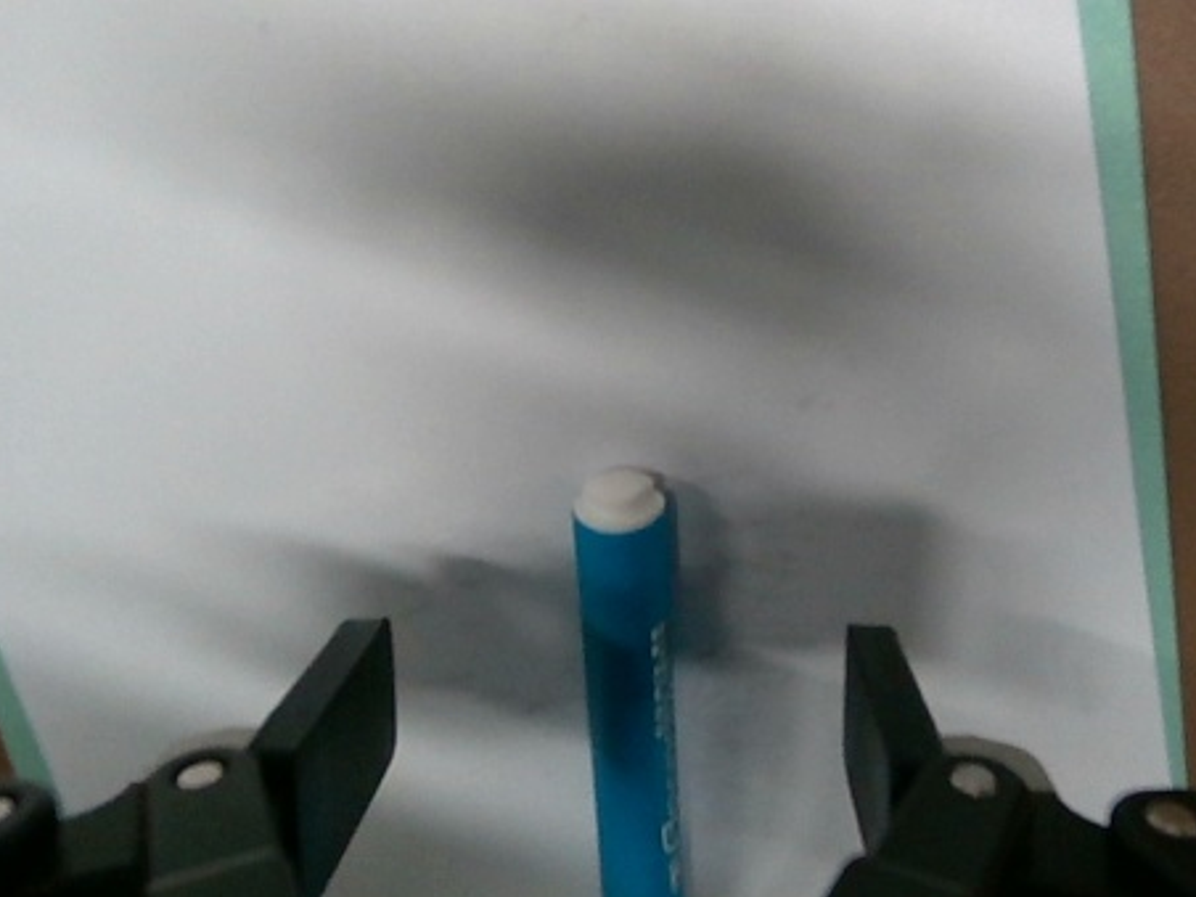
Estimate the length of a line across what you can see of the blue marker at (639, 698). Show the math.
Actual size ≈ 1.5 cm
Edges: (588, 699), (673, 698)
Apparent size = √((673 − 588)² + (699 − 698)²) = 85 px
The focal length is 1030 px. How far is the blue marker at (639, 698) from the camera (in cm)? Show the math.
Distance = focal length × actual size / apparent size = 1030 × 1.5 / 85 = 18.2 cm
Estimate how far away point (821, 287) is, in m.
0.168
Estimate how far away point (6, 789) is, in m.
0.108
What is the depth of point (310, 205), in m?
0.168
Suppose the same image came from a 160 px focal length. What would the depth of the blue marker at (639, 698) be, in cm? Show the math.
Distance = focal length × actual size / apparent size = 160 × 1.5 / 85 = 2.8 cm
